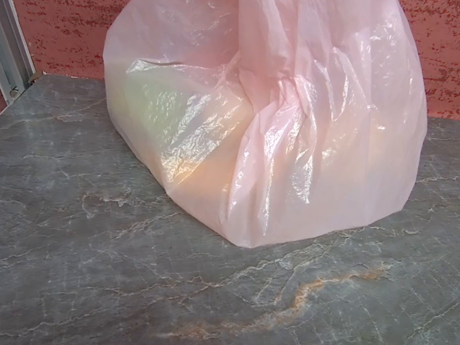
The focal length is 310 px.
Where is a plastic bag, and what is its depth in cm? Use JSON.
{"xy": [264, 81], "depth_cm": 21.1}
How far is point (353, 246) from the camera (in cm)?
25.7
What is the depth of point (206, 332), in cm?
19.6
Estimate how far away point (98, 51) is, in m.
0.414
